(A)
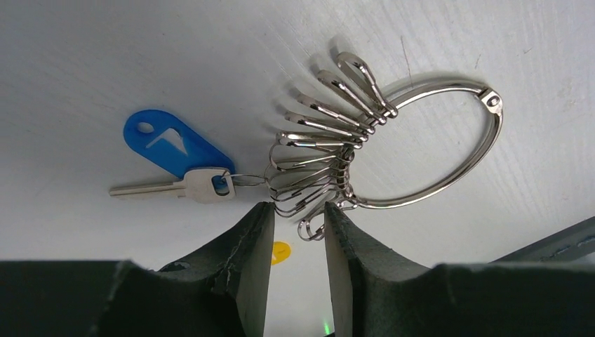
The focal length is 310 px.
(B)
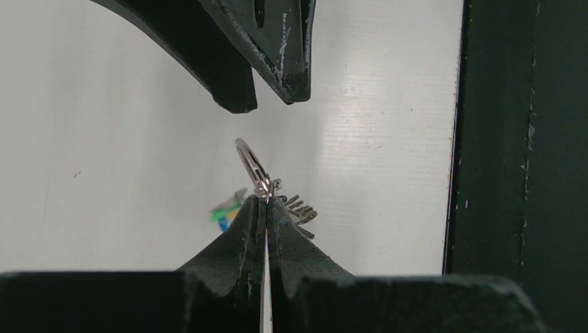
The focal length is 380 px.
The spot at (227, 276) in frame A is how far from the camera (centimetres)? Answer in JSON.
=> {"estimate_cm": 6.2}
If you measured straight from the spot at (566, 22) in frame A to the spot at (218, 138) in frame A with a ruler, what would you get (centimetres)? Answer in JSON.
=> {"estimate_cm": 14.5}
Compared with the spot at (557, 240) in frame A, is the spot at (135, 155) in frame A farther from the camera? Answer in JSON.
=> {"estimate": false}
